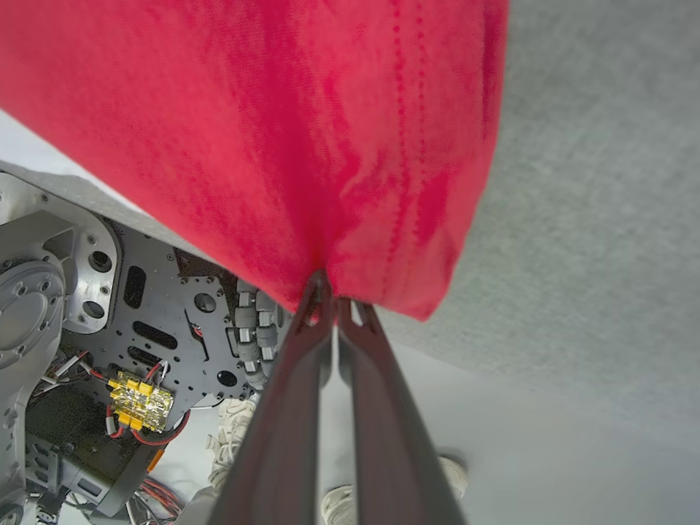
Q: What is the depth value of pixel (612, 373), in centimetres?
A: About 14.1 cm.
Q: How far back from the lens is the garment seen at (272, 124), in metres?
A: About 0.101 m.
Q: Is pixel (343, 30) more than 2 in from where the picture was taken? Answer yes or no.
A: Yes.
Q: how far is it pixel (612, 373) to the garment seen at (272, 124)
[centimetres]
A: About 15.3 cm.
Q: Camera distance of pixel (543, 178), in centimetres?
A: About 10.6 cm.
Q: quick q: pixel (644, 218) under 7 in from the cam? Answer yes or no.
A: Yes.
